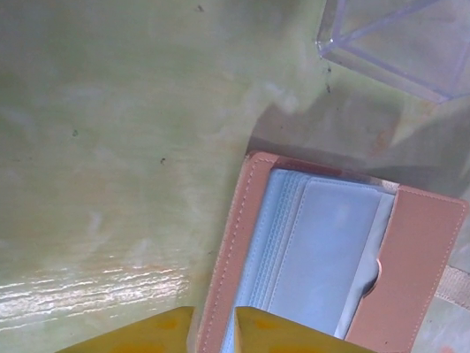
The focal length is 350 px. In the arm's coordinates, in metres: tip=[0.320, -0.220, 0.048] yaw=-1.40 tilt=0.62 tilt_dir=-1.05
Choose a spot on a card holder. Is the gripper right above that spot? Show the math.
Card holder: at (326, 264)
Where the gripper would land: (160, 251)
Error right in the image ≈ 0.075 m
Error up in the image ≈ -0.021 m
Image right, in the arm's axes = (cos(yaw), sin(yaw)) = (cos(-1.40), sin(-1.40)) = (0.170, -0.985)
Image up, in the arm's axes = (-sin(yaw), cos(yaw)) = (0.985, 0.170)
Move = error right × image right + error up × image up = 0.075 × (0.170, -0.985) + (-0.021) × (0.985, 0.170) = (-0.008, -0.077) m
Target = tip + move = (0.320, -0.220) + (-0.008, -0.077) = (0.312, -0.297) m
Distance to move = √((-0.008)² + (-0.077)²) = 0.077 m
Lined up (within 0.02 m)? 0.077 ≥ 0.02, so no
